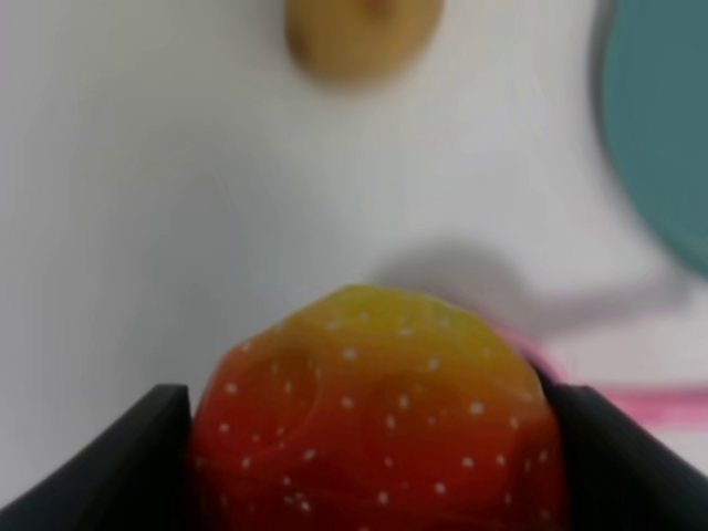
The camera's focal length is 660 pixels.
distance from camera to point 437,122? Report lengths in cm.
Approximately 30.1 centimetres.
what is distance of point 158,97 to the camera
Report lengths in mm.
That's 299 millimetres.
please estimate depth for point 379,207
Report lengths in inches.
The depth is 12.0 inches.
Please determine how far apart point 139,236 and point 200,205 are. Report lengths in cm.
Best guess: 3.1 centimetres.
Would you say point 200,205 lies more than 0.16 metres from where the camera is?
yes
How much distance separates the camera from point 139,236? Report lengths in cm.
Looks like 30.7 centimetres.
